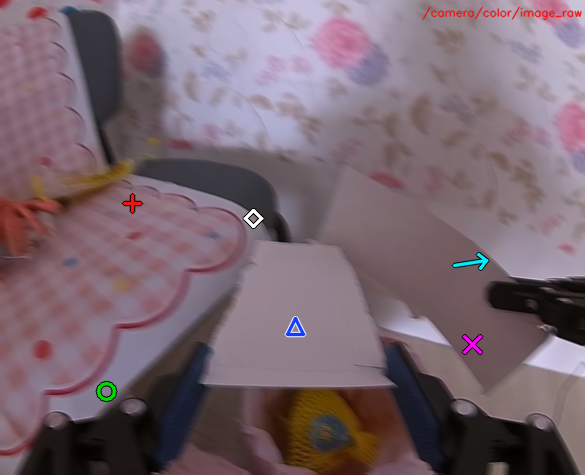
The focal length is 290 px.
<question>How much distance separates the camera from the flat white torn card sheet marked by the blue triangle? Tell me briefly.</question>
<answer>Roughly 5.4 inches.</answer>
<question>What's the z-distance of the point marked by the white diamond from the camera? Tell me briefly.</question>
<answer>12.1 inches or so.</answer>
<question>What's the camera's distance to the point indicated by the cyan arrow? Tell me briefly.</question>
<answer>About 6.5 inches from the camera.</answer>
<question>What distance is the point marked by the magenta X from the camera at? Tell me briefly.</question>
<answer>6.9 inches from the camera.</answer>
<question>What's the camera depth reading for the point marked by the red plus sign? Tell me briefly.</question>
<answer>Around 12.7 inches.</answer>
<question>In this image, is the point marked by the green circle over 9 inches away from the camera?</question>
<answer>No</answer>
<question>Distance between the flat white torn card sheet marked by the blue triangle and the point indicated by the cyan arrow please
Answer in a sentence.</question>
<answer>They're about 5.3 inches apart.</answer>
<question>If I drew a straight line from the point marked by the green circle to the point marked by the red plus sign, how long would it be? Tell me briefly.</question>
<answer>9.3 inches</answer>
